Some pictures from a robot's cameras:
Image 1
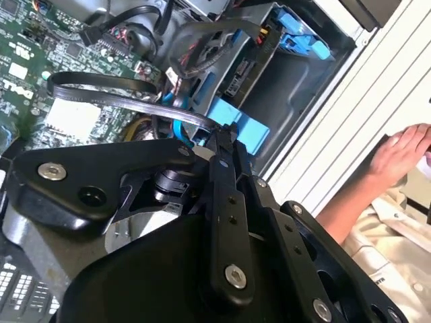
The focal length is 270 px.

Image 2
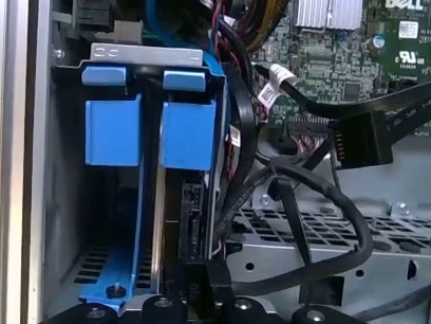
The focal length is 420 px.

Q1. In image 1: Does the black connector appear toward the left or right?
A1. left

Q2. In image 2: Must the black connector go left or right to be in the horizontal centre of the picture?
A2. left

